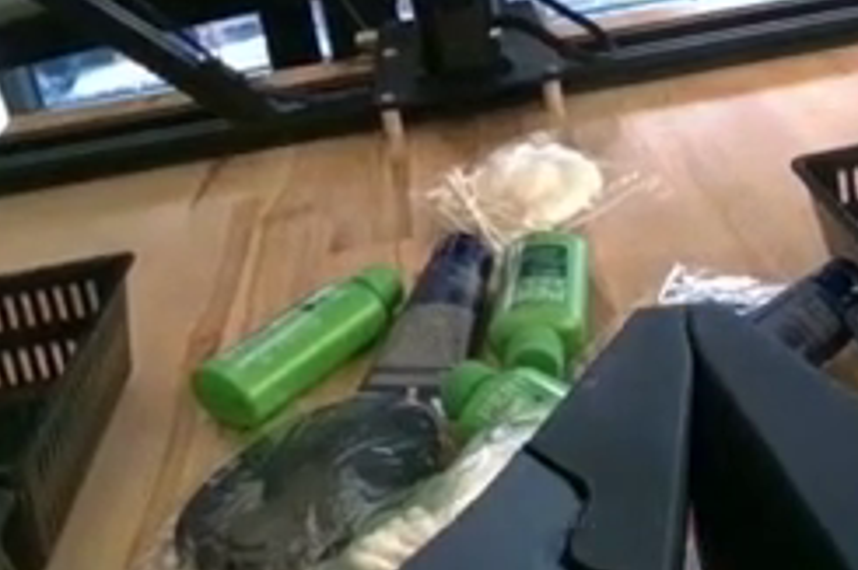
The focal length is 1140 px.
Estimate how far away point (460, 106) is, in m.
0.74
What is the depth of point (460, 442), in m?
0.40
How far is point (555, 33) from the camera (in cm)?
79.9
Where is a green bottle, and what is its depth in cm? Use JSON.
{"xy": [299, 351], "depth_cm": 45.5}
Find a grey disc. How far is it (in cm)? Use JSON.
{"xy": [306, 494], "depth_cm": 38.3}
